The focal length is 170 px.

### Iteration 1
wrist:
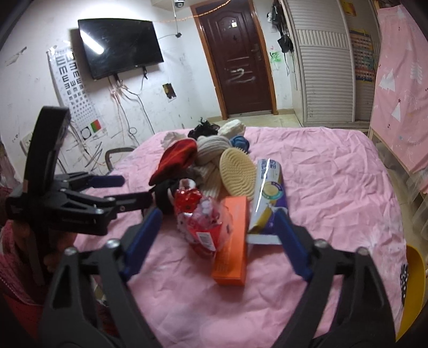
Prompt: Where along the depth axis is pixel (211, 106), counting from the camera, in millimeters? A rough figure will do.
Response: 2561


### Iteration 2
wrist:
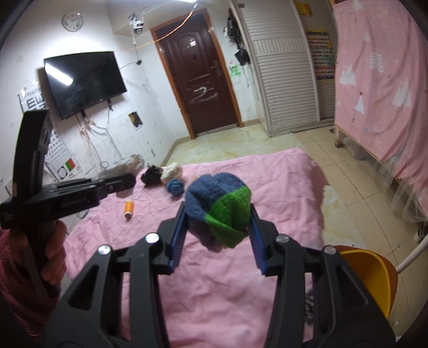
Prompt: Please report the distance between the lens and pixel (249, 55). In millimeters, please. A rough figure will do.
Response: 1488

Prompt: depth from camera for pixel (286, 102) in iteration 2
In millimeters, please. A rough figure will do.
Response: 1758


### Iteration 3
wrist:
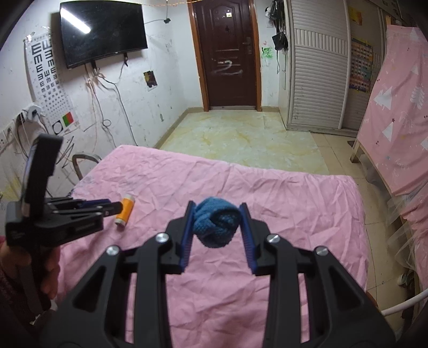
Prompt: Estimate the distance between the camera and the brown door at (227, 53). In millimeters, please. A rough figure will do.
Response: 1905

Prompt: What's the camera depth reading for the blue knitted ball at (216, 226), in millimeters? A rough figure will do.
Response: 95

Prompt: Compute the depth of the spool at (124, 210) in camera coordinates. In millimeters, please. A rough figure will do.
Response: 227


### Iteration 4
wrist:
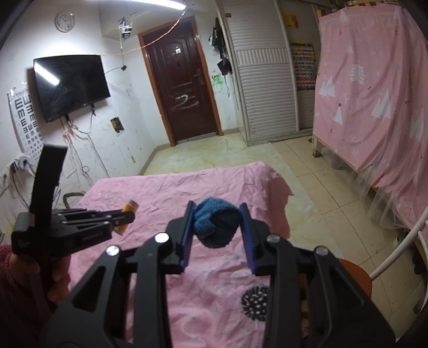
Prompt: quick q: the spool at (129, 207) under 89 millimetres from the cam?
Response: no

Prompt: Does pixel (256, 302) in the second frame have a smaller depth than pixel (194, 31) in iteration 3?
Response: yes

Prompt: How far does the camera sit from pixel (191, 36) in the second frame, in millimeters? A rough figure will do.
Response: 1842

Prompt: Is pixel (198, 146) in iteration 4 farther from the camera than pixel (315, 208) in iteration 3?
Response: yes

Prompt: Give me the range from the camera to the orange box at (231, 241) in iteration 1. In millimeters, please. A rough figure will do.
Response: 131

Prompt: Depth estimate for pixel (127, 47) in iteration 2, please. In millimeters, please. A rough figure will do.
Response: 1562

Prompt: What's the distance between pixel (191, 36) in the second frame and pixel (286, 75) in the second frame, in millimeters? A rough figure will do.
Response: 1500

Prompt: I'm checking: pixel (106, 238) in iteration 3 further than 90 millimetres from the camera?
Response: yes

